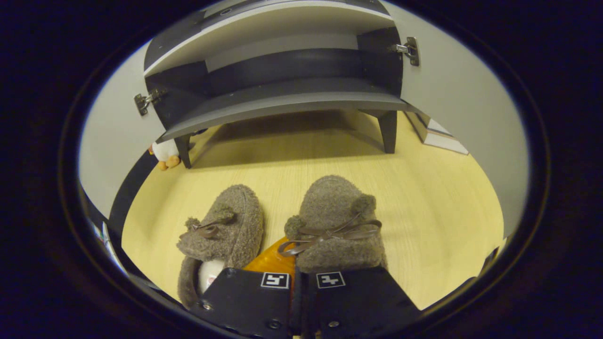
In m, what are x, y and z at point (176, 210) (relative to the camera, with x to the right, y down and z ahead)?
(-0.248, 0.083, 0.208)

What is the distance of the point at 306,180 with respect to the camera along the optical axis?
23.3cm

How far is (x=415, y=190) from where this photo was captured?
190mm

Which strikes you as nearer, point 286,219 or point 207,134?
point 286,219

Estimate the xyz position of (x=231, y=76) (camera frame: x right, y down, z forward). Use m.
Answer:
(-0.226, -0.353, 0.339)

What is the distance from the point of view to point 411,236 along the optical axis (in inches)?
5.62

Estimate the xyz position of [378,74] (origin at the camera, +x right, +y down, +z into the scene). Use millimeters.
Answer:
(169, -244, 223)

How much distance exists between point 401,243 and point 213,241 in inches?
8.39

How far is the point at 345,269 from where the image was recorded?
7.6cm

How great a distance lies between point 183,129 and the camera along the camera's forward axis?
0.186 metres

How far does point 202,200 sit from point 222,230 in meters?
0.150

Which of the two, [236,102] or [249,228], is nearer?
[249,228]

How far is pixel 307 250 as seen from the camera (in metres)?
0.102

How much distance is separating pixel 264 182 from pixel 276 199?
0.146ft

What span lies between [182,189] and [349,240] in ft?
1.093

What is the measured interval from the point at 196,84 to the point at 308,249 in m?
0.506

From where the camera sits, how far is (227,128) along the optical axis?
412mm

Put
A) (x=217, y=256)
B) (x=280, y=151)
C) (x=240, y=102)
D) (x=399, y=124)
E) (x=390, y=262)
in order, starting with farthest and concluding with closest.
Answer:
(x=399, y=124) → (x=280, y=151) → (x=240, y=102) → (x=390, y=262) → (x=217, y=256)

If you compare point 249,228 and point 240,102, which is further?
point 240,102

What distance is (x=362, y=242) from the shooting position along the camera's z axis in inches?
3.92

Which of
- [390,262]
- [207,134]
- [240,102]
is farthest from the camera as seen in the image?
[207,134]

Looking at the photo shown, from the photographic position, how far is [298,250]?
10.4cm
